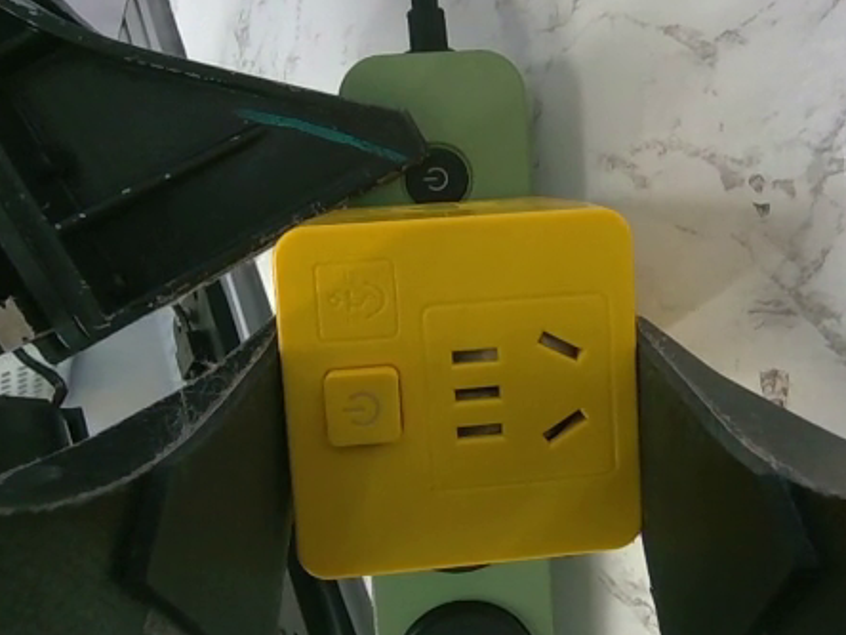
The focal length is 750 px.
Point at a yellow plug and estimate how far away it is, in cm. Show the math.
Location: (458, 334)
Edge pixels: (285, 397), (633, 373)
Size in pixels = sqrt((633 - 285)^2 + (397 - 373)^2) = 349 px
Actual size: about 5.6 cm
Distance = focal length * actual size / size in pixels = 750 * 5.6 / 349 = 12.0 cm
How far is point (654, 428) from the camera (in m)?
0.116
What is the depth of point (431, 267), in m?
0.119
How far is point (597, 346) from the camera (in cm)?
12.1
